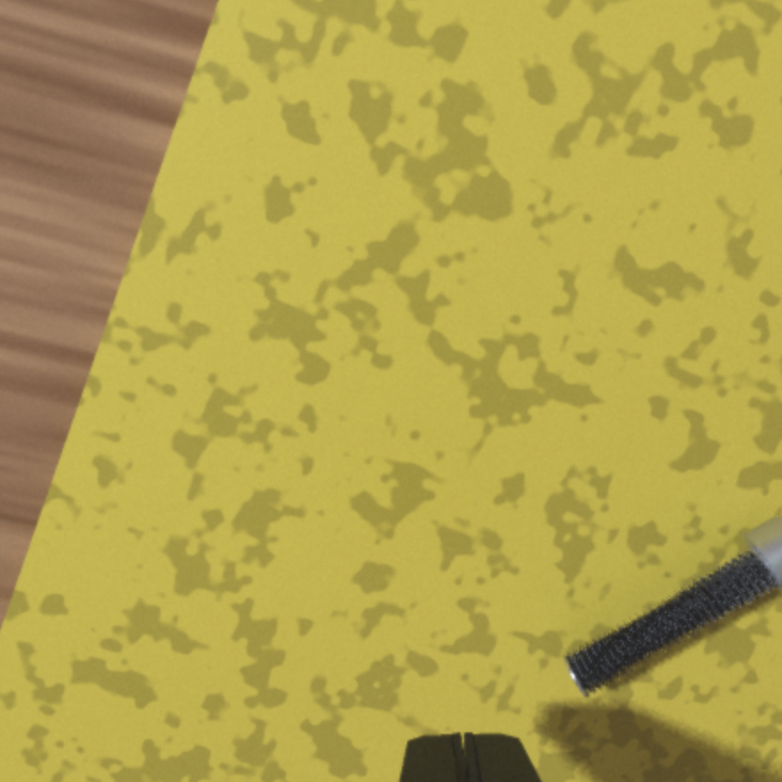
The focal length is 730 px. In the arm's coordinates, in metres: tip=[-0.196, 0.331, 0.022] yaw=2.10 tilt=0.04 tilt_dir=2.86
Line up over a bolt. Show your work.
Bolt: at (718, 594)
Going straight down, the gripper lands at: (441, 630)
Error right in the picture ~ 0.046 m
Error up in the picture ~ 0.010 m
Picture right, in the arm's axes = (cos(yaw), sin(yaw)) = (cos(2.10), sin(2.10)) = (-0.505, 0.863)
Picture up, in the arm's axes = (-sin(yaw), cos(yaw)) = (-0.863, -0.505)
Move = error right * picture right + error up * picture up = 0.046 * (-0.505, 0.863) + 0.010 * (-0.863, -0.505) = (-0.032, 0.035) m
New position = tip + move = (-0.196, 0.331) + (-0.032, 0.035) = (-0.228, 0.366) m
Distance to move = sqrt((-0.032)**2 + 0.035**2) = 0.047 m
Lined up to begin with (within 0.02 m)? 0.047 >= 0.02, so no
